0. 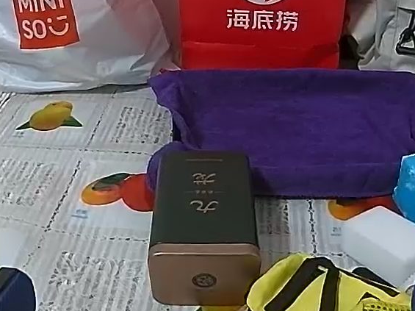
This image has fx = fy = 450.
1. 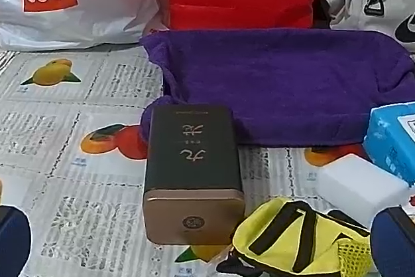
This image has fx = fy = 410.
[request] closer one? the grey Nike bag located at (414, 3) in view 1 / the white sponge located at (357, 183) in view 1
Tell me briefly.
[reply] Going with the white sponge.
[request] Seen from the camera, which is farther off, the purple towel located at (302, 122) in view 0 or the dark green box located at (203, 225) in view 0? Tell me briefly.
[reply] The purple towel is further.
